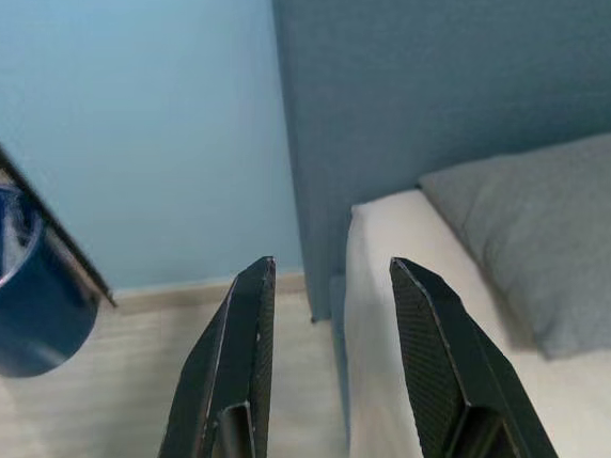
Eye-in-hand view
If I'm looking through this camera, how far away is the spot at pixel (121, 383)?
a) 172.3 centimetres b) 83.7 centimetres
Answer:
b
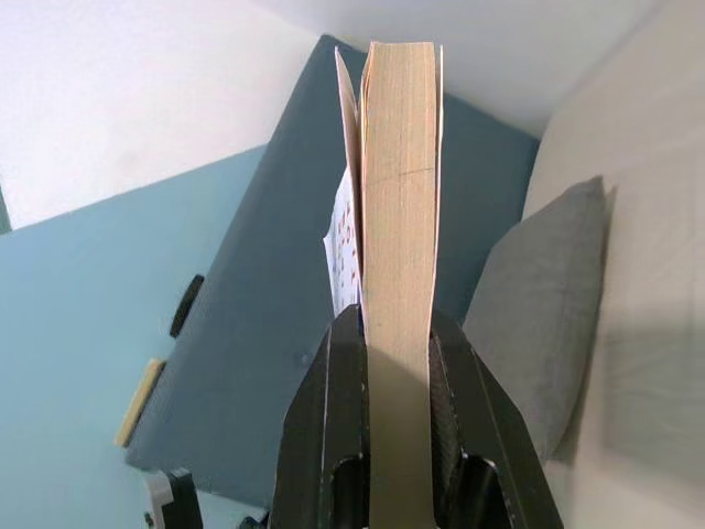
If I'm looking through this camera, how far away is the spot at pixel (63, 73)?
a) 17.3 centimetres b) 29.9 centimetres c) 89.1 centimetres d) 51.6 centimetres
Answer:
c
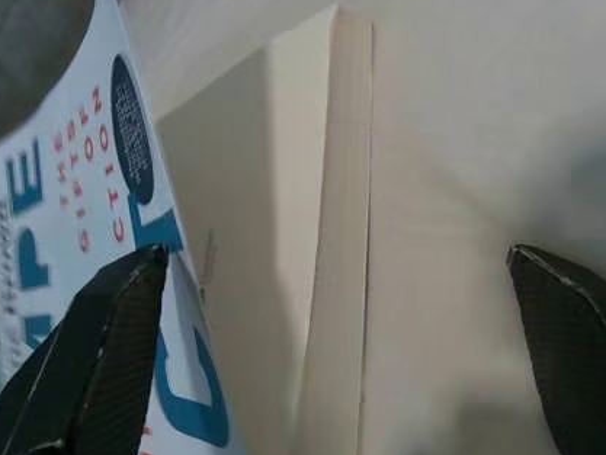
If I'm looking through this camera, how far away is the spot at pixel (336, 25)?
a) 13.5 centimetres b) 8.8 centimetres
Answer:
a
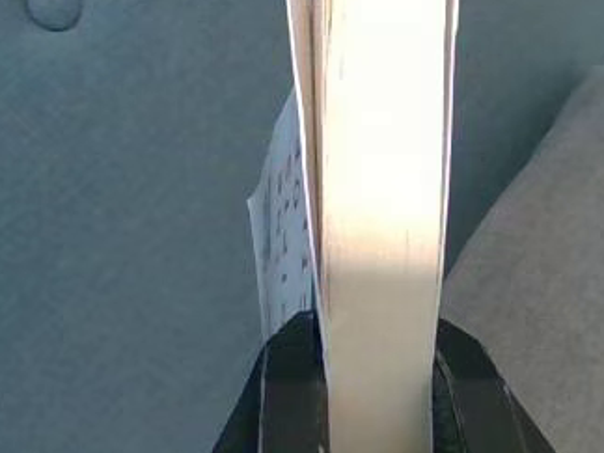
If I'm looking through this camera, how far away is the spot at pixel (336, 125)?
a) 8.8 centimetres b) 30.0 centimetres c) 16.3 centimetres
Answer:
a
